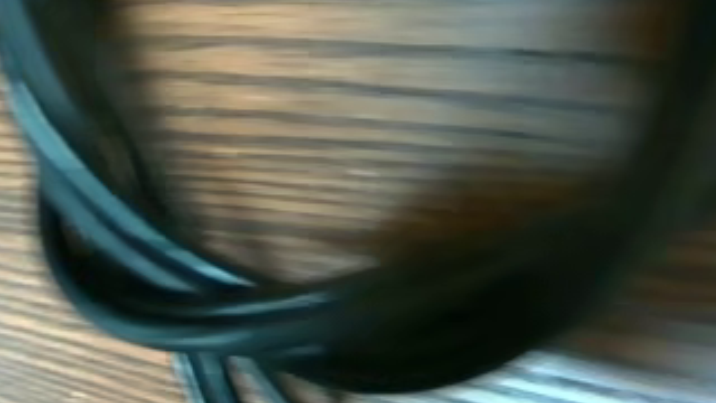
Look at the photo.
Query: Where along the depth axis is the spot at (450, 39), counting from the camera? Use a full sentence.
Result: Looking through the camera, the spot at (450, 39) is about 102 millimetres away.
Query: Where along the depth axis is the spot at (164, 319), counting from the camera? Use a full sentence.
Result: Looking through the camera, the spot at (164, 319) is about 115 millimetres away.
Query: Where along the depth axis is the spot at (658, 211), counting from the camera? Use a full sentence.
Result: Looking through the camera, the spot at (658, 211) is about 95 millimetres away.
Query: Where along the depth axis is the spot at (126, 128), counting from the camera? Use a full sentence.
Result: Looking through the camera, the spot at (126, 128) is about 126 millimetres away.
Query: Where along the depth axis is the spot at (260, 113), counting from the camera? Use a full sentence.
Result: Looking through the camera, the spot at (260, 113) is about 116 millimetres away.
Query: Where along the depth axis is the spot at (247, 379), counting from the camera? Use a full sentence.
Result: Looking through the camera, the spot at (247, 379) is about 132 millimetres away.
